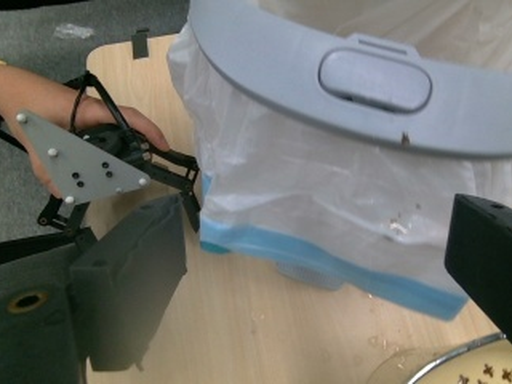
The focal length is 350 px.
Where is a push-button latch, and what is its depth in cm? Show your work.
Location: (376, 79)
Endpoints: (323, 67), (428, 95)
Span in the image = sqrt((428 - 323)^2 + (95 - 67)^2) = 109 px
Actual span: about 3.9 cm
Depth = focal length * actual span / span in the image = 350 * 3.9 / 109 = 12.5 cm
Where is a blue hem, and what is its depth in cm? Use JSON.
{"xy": [330, 260], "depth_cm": 18.0}
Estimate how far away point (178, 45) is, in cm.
16.6
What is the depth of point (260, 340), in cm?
31.8
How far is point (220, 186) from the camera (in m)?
0.176
